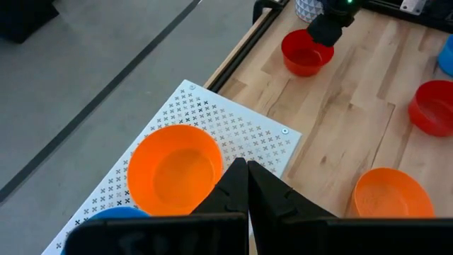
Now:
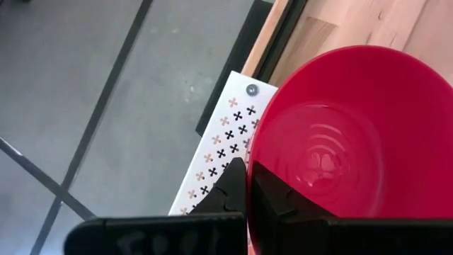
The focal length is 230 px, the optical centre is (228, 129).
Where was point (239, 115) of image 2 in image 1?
[184, 97]
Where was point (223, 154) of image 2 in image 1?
[173, 111]
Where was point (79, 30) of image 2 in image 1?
[59, 76]
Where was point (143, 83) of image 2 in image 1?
[106, 129]
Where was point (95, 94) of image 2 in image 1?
[53, 131]
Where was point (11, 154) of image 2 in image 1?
out of view
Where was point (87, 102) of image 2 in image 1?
[41, 137]
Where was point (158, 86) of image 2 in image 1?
[120, 133]
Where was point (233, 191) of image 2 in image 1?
on the gripper
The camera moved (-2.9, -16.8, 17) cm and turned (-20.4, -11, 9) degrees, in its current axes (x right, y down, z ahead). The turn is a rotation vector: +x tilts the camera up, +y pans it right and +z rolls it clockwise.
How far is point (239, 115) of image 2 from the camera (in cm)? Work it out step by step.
Match in image 1: (184, 97)
Lens distortion: small
Without the rotation = (184, 97) rotated by (20.4, 11, -9) degrees = (215, 12)
Parallax in y = 12 − 115 = -103 px
Pixels from centre = 12 − 129 = -117 px
Depth = (focal length × move down − pixels from centre × move ahead) ÷ parallax = (230 × (-16.8) − (-117) × 17) ÷ (-103) = (-3864 − (-1989)) ÷ (-103) = -1875 ÷ (-103) = 18.2 cm
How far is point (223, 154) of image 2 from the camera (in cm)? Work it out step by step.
Match in image 1: (173, 111)
Lens distortion: small
Without the rotation = (173, 111) rotated by (20.4, 11, -9) degrees = (207, 31)
Parallax in y = 31 − 154 = -123 px
Pixels from centre = 31 − 129 = -98 px
Depth = (focal length × move down − pixels from centre × move ahead) ÷ parallax = (230 × (-16.8) − (-98) × 17) ÷ (-123) = (-3864 − (-1666)) ÷ (-123) = -2198 ÷ (-123) = 17.9 cm
